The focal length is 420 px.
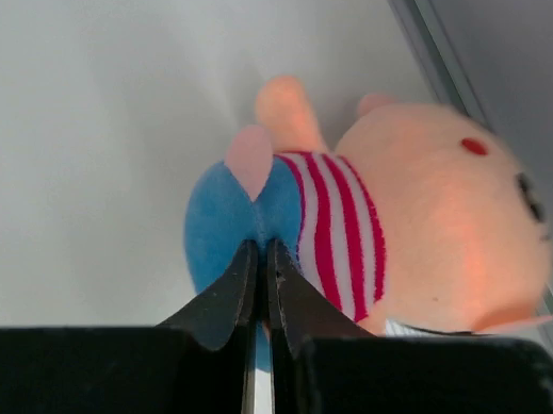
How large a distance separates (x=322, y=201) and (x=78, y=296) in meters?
0.176

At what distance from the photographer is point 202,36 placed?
0.837ft

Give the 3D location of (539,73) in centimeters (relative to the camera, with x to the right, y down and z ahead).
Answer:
(14.7, -7.4, 22.9)

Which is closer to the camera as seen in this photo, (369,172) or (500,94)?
(369,172)

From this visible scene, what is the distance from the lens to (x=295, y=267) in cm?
11.5

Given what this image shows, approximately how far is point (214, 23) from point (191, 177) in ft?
0.318

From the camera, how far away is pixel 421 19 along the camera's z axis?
10.40 inches

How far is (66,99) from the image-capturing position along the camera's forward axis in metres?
0.252

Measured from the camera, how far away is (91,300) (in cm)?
25.5

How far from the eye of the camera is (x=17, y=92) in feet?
0.825

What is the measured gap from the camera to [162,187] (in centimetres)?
25.4

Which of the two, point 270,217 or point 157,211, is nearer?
point 270,217

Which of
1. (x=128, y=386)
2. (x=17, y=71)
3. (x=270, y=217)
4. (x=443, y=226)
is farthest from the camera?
(x=17, y=71)

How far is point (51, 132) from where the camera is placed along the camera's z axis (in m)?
0.252

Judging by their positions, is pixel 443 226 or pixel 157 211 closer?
pixel 443 226

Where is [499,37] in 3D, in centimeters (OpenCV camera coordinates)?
(13.3, -10.1, 24.4)

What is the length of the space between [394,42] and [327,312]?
0.226m

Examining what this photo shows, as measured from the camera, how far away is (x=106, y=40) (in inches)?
9.92

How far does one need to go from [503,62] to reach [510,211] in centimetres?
12.0

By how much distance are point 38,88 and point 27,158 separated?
0.043m

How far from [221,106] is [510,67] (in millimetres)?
177

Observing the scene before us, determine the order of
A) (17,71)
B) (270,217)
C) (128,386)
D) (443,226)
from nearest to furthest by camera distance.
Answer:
1. (128,386)
2. (270,217)
3. (443,226)
4. (17,71)

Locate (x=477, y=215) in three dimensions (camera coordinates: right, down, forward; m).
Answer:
(0.085, 0.004, 0.176)
